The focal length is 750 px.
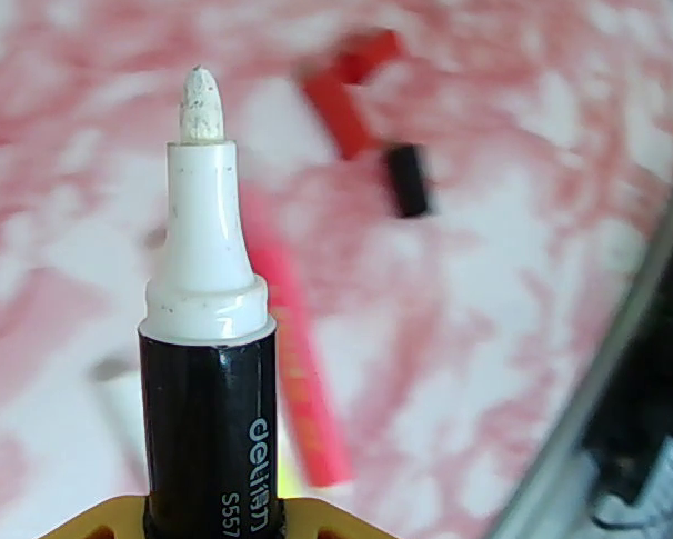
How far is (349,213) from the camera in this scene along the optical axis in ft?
1.020

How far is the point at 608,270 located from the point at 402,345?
16.8 cm

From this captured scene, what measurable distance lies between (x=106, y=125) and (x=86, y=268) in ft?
0.171

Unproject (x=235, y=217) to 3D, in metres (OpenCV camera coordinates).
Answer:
(-0.010, -0.005, 0.073)

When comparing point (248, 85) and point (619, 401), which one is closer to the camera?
point (248, 85)

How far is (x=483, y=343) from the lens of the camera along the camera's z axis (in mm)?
346

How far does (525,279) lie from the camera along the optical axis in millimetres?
372

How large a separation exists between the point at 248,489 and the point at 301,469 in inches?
8.29

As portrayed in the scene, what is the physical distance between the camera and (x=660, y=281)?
0.453 m

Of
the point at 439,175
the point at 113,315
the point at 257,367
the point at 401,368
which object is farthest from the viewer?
the point at 439,175

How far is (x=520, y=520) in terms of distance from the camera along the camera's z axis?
0.347m

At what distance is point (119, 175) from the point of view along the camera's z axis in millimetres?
253

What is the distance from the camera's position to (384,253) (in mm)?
318

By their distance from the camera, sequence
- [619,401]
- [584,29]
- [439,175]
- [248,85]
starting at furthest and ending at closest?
[584,29]
[619,401]
[439,175]
[248,85]

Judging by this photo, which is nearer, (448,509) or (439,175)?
(448,509)

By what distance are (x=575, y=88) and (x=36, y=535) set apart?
14.80 inches

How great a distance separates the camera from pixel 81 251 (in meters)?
0.241

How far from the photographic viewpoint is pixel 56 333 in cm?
23.2

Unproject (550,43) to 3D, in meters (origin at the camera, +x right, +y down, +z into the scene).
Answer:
(0.132, -0.130, 0.424)

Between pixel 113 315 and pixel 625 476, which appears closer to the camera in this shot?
pixel 113 315

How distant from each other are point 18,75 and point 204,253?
0.660 feet

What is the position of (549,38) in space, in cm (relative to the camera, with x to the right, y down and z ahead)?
(13.2, -13.3, 42.5)

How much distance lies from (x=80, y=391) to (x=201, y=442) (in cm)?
17.8
